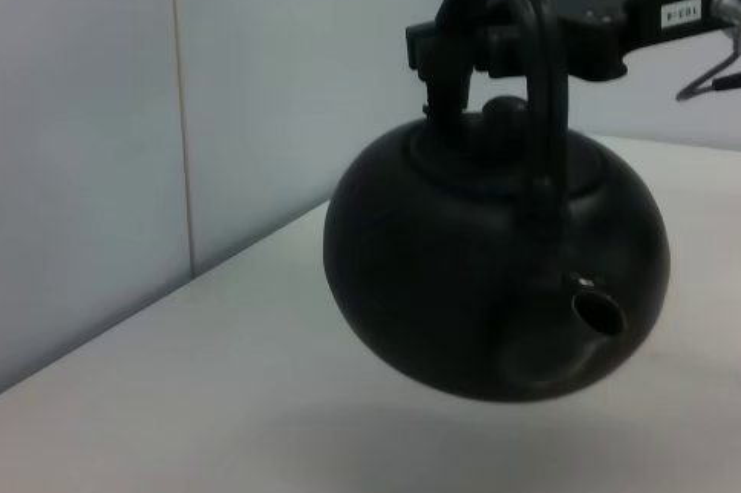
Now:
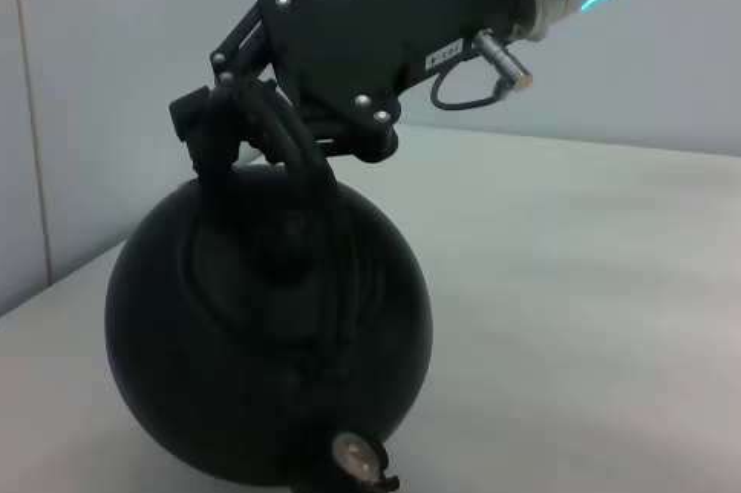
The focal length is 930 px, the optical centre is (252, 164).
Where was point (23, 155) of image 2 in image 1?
[173, 147]
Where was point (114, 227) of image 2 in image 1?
[255, 222]
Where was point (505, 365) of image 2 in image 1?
[677, 383]
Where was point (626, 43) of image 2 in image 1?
out of view
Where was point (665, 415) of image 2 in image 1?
out of view
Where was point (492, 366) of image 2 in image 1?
[662, 384]
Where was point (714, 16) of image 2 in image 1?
out of view
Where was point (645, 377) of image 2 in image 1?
out of view
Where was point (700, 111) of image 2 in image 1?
out of view
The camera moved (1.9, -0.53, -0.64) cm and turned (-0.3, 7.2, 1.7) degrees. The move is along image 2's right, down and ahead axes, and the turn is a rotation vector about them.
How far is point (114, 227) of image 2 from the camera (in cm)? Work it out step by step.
Same point in image 1: (255, 222)
Lens distortion: small
Without the rotation = (255, 222) rotated by (0.3, -7.2, -1.7) degrees = (139, 219)
Parallax in x = 139 − 114 = 25 px
Pixels from centre = 139 − 252 = -113 px
Depth = (focal length × move right − pixels from centre × move ahead) ÷ parallax = (930 × 1.9 − (-113) × (-0.64)) ÷ 25 = (1767 − 72.32) ÷ 25 = 1694.68 ÷ 25 = 67.8 cm
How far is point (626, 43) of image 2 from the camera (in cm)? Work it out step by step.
Same point in image 1: out of view, so can't triangulate
Depth by eye ≈ 80.1 cm
